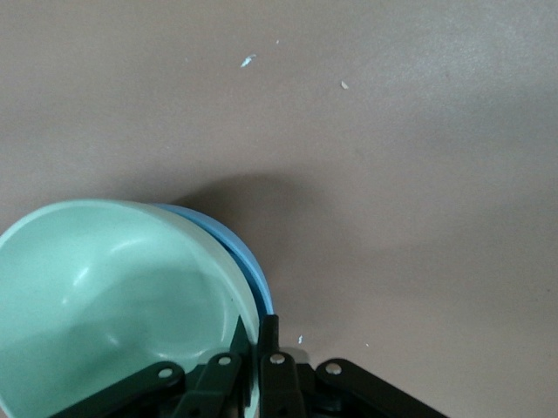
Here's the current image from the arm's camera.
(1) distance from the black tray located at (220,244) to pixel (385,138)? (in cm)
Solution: Not in the image.
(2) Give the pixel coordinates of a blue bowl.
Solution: (248,266)
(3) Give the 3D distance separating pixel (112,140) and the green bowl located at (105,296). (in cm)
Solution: 10.1 cm.
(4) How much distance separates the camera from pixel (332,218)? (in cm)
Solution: 21.7 cm.
